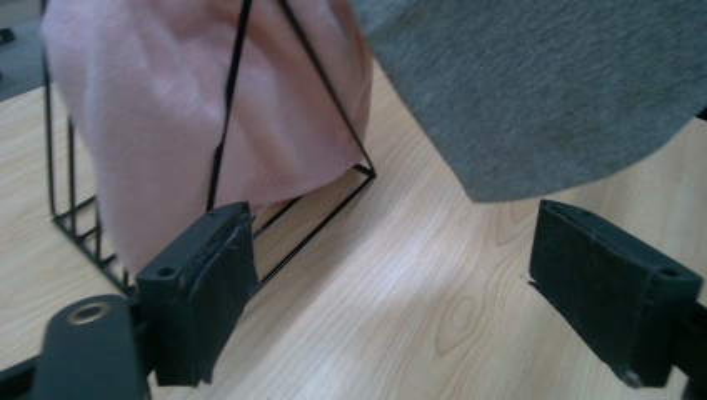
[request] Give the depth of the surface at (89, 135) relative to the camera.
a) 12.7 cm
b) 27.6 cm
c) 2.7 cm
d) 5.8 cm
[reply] a
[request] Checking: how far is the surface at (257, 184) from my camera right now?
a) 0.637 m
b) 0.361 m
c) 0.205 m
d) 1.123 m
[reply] c
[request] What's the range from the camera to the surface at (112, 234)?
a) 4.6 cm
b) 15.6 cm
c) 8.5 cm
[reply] b
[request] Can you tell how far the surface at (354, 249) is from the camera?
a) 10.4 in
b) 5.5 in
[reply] a
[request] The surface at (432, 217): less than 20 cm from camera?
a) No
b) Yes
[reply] a
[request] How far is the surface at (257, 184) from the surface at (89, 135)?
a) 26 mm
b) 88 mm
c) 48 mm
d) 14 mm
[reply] b
